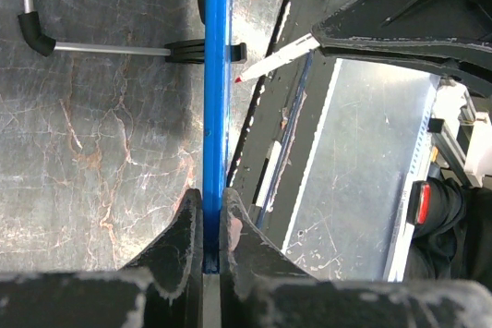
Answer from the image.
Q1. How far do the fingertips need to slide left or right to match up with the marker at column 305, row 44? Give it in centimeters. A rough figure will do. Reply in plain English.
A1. With respect to the gripper tips, the lateral displacement of the marker at column 305, row 44 is 5 cm right.

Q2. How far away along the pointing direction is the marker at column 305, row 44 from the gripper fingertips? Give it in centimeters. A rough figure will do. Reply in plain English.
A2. The forward distance from the fingertips along the tool axis to the marker at column 305, row 44 is 12 cm.

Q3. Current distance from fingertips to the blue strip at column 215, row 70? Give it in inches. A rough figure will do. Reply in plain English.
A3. Straight-line range from the fingertips to the blue strip at column 215, row 70: 2 in.

